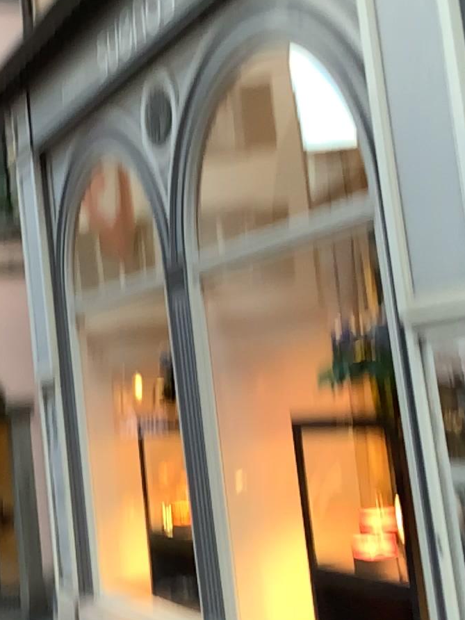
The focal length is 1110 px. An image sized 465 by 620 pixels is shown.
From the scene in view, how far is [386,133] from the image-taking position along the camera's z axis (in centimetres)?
413

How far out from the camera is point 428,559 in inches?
158

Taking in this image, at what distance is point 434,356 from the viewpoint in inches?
156

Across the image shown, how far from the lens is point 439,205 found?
12.7 ft
